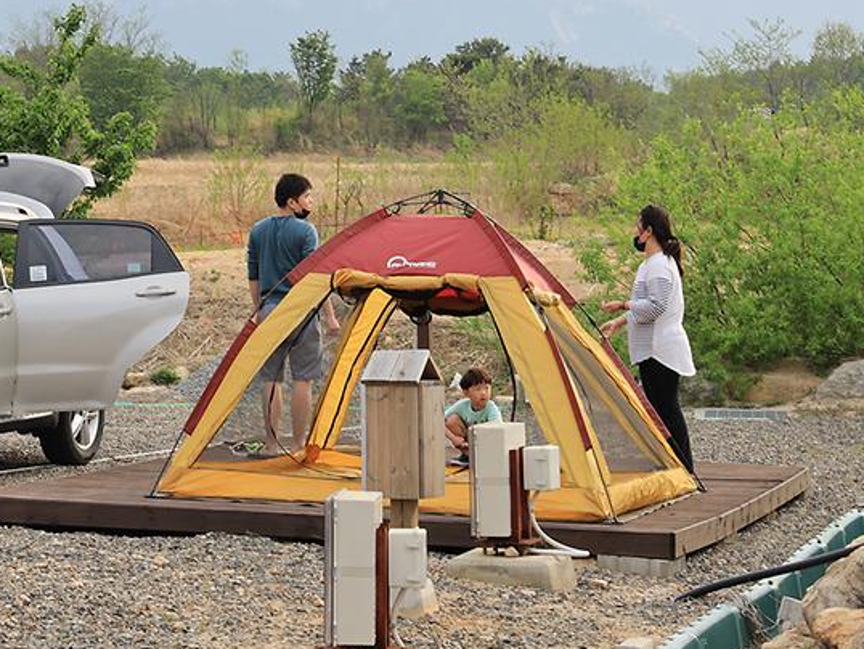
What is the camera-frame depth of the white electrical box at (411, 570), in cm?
672.7
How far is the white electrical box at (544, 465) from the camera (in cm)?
903.1
